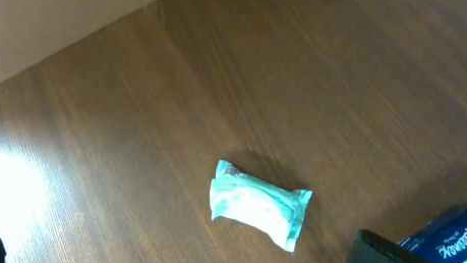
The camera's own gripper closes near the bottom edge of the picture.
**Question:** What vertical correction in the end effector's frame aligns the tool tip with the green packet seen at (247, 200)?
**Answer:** down by 16.9 centimeters

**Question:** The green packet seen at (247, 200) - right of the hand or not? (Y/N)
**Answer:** Y

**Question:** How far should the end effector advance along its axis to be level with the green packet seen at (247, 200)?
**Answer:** 24.4 centimeters

